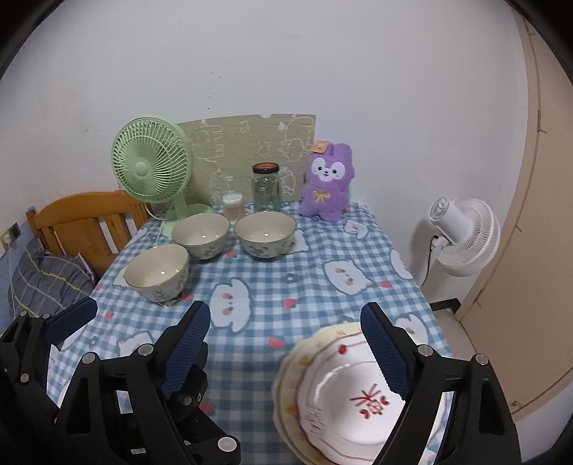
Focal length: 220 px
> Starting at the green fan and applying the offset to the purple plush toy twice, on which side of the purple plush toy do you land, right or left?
Right.
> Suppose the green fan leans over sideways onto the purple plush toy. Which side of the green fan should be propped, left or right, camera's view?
Right.
